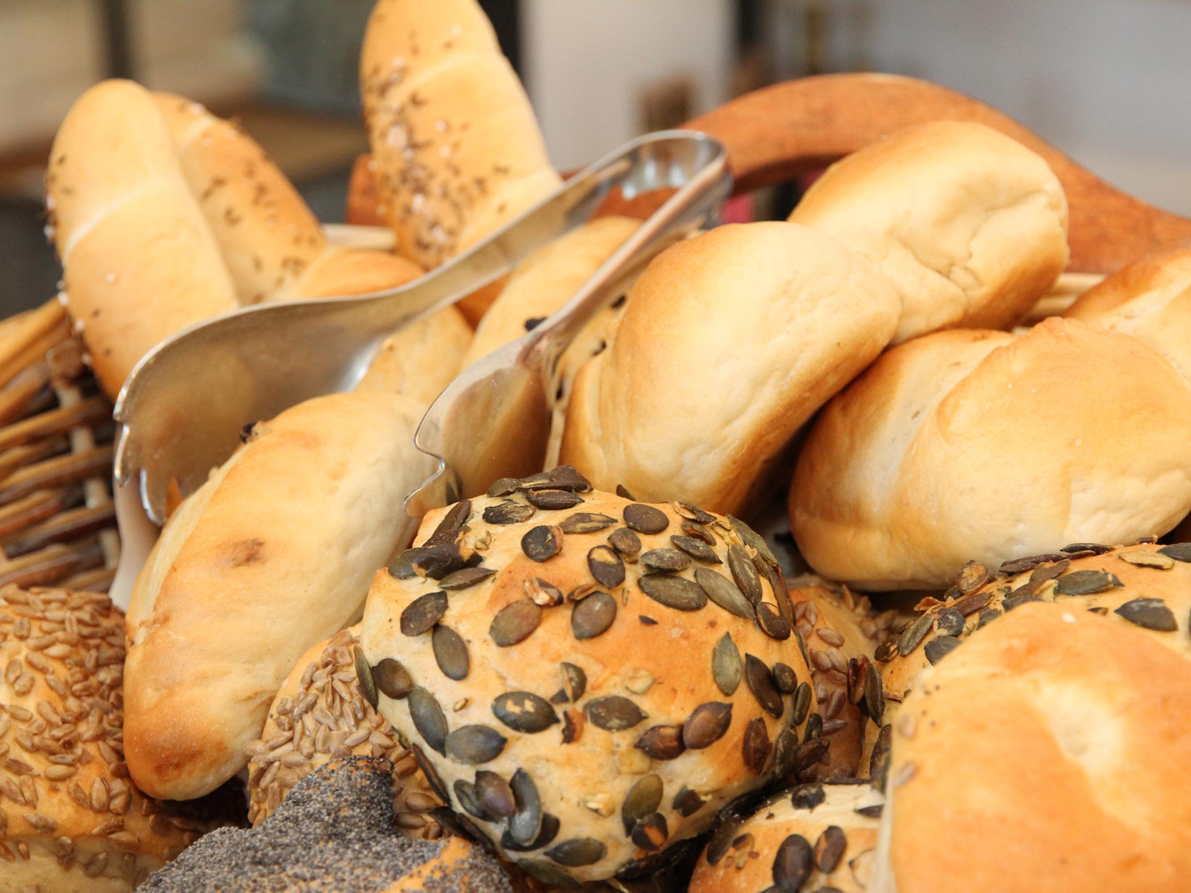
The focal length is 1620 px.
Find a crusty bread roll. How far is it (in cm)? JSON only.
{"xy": [261, 579], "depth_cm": 36.7}
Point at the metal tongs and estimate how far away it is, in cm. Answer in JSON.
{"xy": [349, 331], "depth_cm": 45.5}
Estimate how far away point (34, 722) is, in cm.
37.1
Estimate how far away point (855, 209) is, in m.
0.40
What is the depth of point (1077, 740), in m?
0.28
